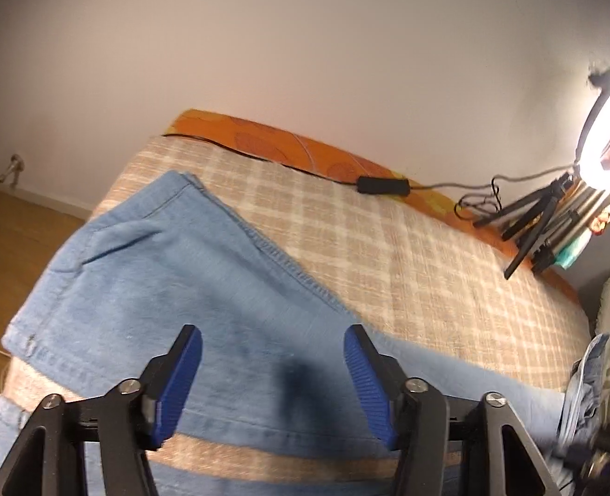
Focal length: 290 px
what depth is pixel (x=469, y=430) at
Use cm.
6 centimetres
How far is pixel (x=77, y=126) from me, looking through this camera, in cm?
33 centimetres
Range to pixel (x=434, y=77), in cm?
28 centimetres
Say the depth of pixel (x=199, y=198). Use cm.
23 centimetres
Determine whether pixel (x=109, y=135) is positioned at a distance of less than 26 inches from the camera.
yes
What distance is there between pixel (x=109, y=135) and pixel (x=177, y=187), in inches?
11 inches
